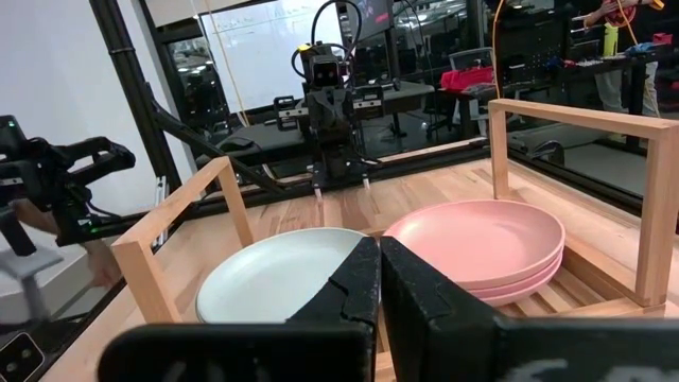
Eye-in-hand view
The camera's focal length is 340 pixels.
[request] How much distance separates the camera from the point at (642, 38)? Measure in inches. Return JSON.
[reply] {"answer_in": 108.6}
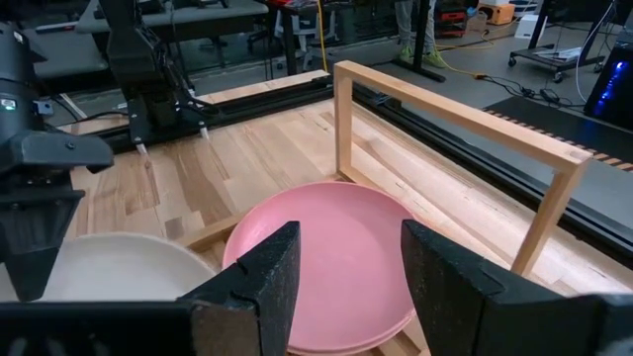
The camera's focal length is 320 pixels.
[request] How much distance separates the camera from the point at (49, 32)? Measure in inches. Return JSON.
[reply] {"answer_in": 40.2}
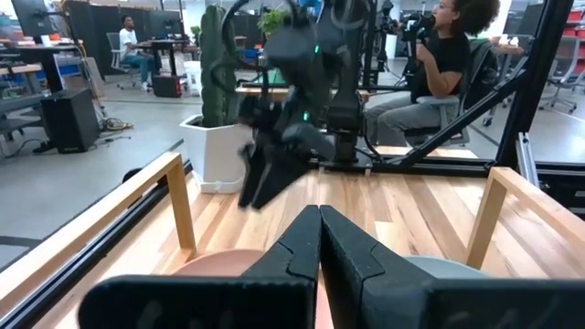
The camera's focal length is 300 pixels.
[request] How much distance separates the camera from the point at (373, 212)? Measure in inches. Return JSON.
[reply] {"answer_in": 21.6}
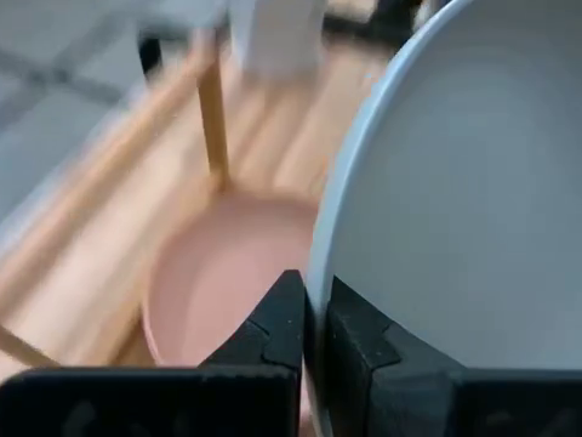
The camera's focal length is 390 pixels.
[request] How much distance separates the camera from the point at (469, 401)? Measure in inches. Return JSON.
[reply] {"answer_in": 1.4}
